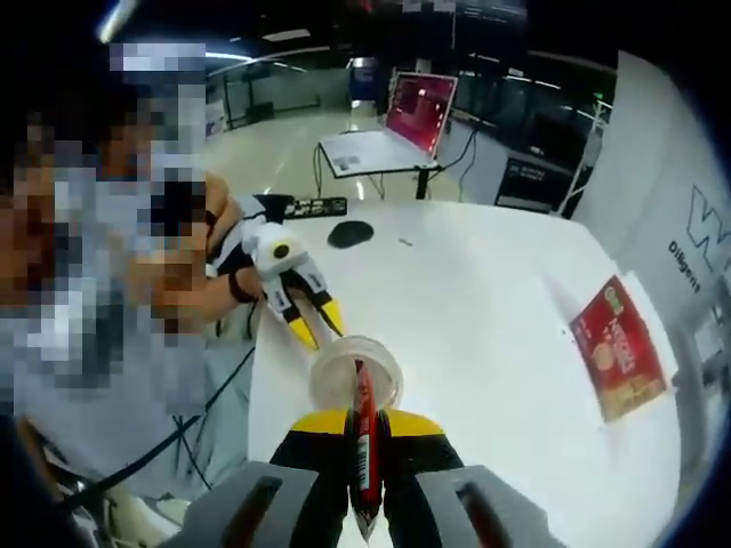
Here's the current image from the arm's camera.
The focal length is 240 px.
Q: the camera and the dark mouse @ (348, 233) less than 20 cm apart?
A: nope
Q: the camera and the surface at (327, 244) less than 20 cm apart?
A: nope
Q: the camera and the slim red coffee pouch @ (366, 440) less than 20 cm apart?
A: yep
Q: the camera and the surface at (395, 346) less than 20 cm apart?
A: nope
Q: the camera and the black strip @ (314, 207) less than 100 cm apart?
A: yep
Q: the camera and the surface at (303, 386) less than 77 cm apart?
A: yep
